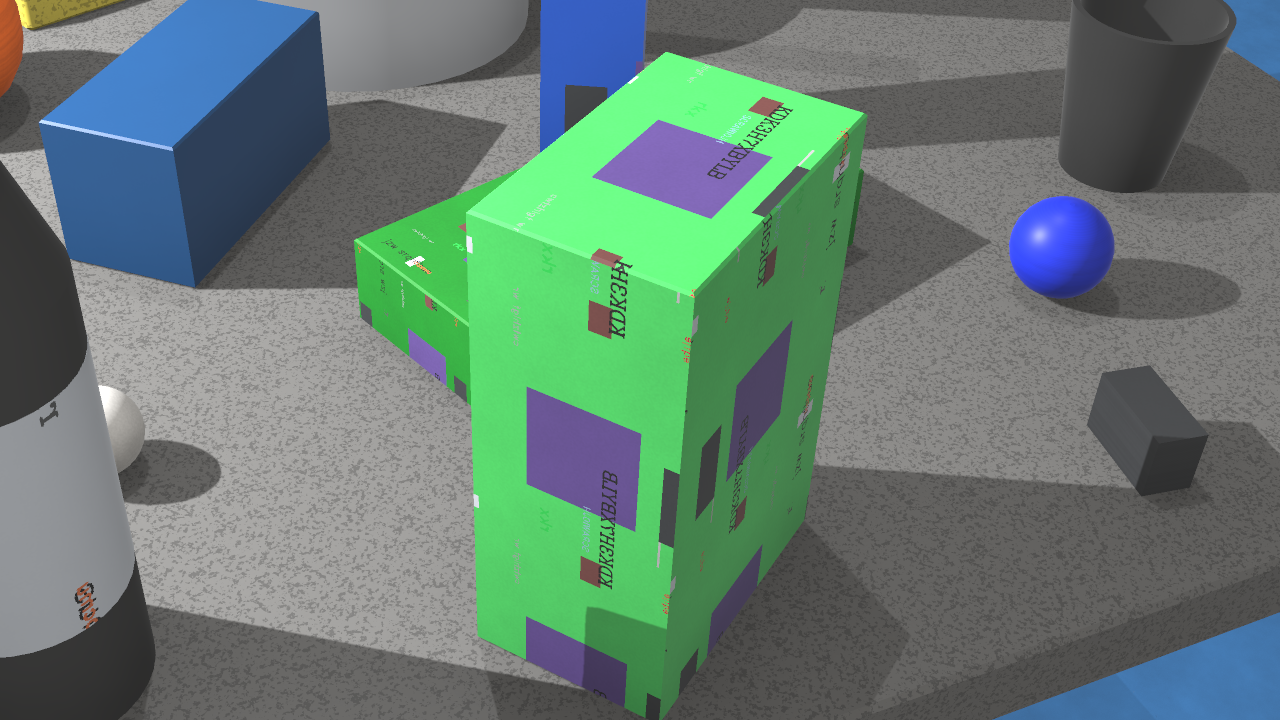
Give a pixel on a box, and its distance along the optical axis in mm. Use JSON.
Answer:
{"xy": [652, 370], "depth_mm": 373}

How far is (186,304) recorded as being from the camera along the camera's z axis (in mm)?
592

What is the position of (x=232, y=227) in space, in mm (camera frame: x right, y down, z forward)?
(-160, -52, 617)

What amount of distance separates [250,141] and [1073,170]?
35.1cm

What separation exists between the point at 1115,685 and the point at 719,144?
1.106m

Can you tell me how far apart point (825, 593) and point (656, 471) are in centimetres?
12.3

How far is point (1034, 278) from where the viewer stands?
0.605 meters

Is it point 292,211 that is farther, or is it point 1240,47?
point 1240,47

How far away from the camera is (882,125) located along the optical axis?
72.1cm

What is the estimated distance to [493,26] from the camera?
2.433ft

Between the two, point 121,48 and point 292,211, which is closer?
point 292,211

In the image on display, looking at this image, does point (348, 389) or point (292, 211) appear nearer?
point (348, 389)

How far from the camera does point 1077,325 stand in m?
0.608

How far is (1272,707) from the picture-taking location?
1.368 meters

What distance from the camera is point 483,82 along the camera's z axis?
28.93 inches

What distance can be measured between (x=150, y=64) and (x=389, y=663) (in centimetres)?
27.5

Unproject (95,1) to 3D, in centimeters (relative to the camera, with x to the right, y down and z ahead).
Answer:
(-26.6, -17.5, 76.9)

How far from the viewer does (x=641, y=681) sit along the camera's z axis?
1.448ft

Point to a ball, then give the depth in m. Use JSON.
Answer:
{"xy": [1061, 247], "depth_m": 0.594}
